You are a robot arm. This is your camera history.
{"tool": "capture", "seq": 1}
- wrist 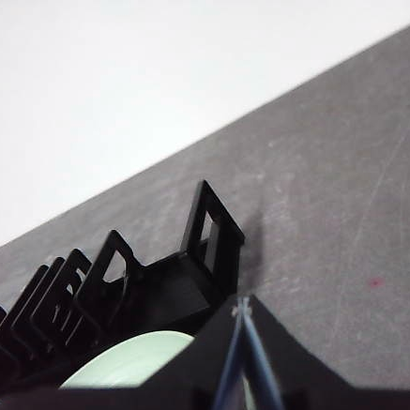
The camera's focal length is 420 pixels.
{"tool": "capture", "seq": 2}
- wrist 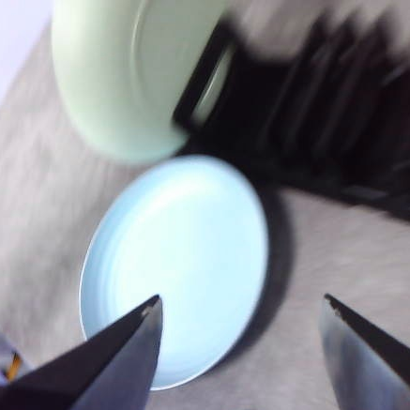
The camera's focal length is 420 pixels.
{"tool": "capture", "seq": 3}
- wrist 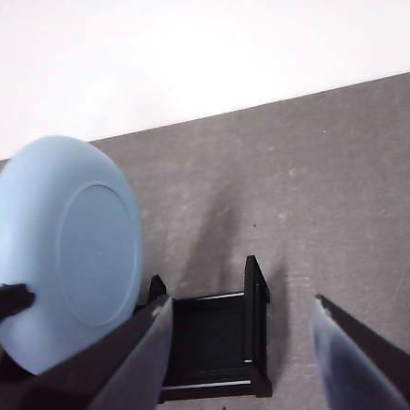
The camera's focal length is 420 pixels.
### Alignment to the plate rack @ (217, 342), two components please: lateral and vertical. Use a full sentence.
Before approaching the plate rack @ (217, 342), the arm must first move 2.6cm left and 21.6cm down.

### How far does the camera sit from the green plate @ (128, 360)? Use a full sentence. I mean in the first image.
The green plate @ (128, 360) has a depth from the camera of 30.8cm.

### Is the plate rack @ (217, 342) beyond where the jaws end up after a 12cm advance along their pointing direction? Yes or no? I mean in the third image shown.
yes

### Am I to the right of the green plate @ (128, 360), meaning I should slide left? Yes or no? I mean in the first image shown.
yes

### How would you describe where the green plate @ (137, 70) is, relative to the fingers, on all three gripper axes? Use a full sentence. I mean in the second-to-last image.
To land the fingertips on the green plate @ (137, 70), translate the gripper 7.1cm left, 6.5cm up and 18.9cm forward.

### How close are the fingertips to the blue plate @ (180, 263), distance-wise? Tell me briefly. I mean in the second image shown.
Distance from the fingertips to the blue plate @ (180, 263): 25.1cm.

